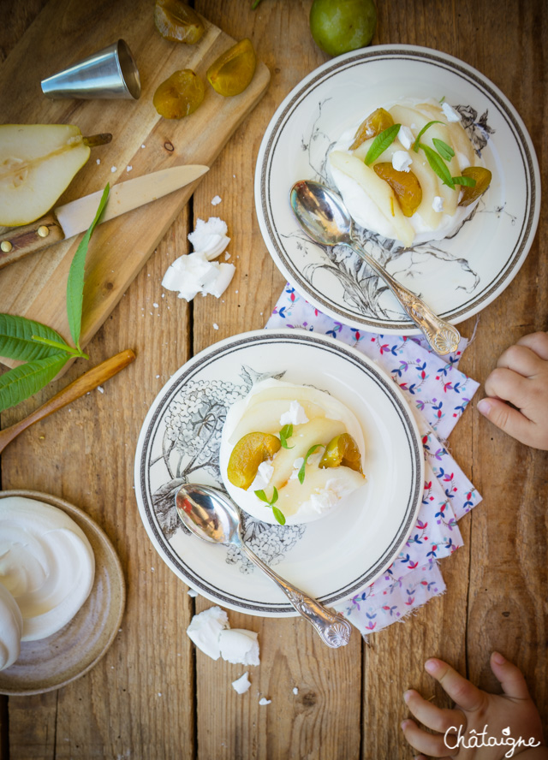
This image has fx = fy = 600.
what depth is the pavlova dessert @ 409,172 at
(Unit: centimeters) Roughly is fine. -> 40 cm.
What's the 3D distance the white ceramic plate @ 284,548 to the floral print napkin @ 440,468? (Unit: centimeters) Roughly is fine. -> 13 cm.
checking depth order, the floral print napkin @ 440,468 or the verbena sprig @ 440,158 nearer the camera? -> The verbena sprig.
What distance separates the white ceramic plate @ 284,548 from the camera? (Unit: centimeters) Roughly is fine. -> 44 cm.
Estimate depth: the spot at 134,120. (Unit: centimeters) Roughly is fine. -> 44 cm.
